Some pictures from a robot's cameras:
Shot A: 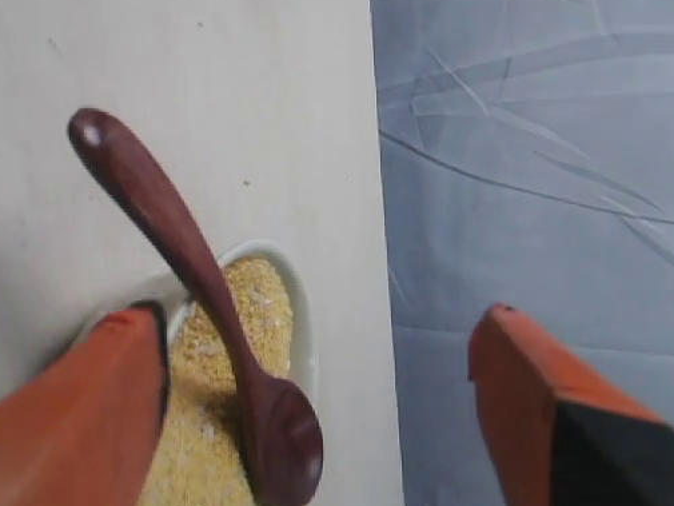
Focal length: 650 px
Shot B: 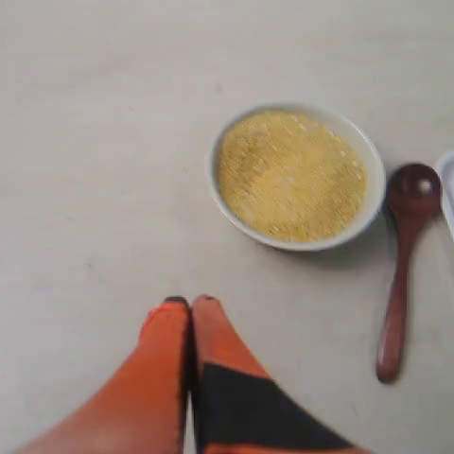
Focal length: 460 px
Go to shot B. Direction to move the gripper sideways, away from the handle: left.
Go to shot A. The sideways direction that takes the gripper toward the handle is left.
